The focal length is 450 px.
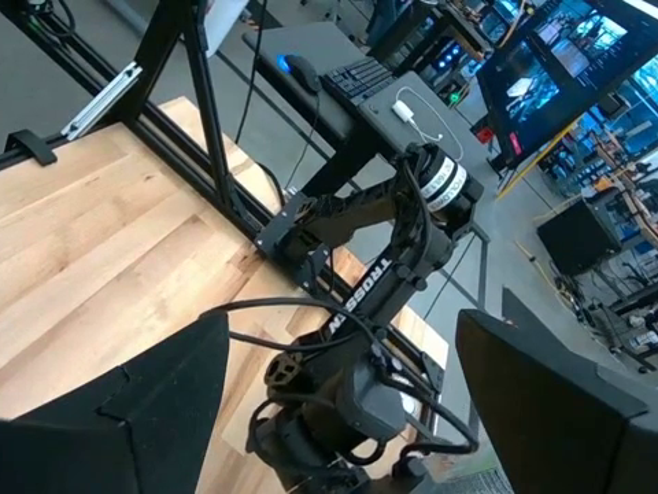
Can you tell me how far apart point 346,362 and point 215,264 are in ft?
1.155

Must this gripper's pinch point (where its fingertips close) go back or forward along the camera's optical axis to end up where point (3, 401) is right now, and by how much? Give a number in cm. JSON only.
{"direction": "forward", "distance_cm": 30.2}

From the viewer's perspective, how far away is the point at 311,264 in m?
0.778

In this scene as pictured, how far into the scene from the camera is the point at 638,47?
0.855 meters

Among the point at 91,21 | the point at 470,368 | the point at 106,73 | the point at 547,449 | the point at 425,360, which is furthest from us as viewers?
the point at 91,21

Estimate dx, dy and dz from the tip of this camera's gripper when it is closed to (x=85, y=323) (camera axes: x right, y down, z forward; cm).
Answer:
(-29.2, 7.1, 39.7)

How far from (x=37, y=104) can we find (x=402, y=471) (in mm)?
1921

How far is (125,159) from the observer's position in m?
0.686

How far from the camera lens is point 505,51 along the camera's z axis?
1375 mm

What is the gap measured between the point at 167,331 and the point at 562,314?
4.061 m

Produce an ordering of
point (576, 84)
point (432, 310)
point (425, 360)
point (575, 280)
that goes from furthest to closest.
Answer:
point (575, 280) > point (432, 310) > point (576, 84) > point (425, 360)

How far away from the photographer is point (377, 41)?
3.442 meters

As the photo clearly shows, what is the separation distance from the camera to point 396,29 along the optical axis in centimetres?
326.7

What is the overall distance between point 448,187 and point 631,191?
5.427 m

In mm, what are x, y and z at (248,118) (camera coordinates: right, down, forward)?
(-461, -731, 2516)

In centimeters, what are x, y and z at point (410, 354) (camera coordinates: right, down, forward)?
(15.3, 20.4, 84.9)

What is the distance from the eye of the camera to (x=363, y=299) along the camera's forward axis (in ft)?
1.401

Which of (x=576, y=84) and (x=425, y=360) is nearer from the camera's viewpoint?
(x=425, y=360)

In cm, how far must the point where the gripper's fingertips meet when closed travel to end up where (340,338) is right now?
31.3

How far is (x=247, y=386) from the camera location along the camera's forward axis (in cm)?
59.9

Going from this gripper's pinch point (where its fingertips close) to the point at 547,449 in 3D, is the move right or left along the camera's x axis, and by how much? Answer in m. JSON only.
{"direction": "right", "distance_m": 0.032}

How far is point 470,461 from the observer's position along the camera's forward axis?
0.379 metres

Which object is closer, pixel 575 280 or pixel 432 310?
pixel 432 310

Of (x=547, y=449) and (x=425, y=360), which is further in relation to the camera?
(x=425, y=360)

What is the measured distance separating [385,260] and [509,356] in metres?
0.347

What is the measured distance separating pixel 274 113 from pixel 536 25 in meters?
1.747

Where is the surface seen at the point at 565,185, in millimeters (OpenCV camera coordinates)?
(2821, -729, 5443)
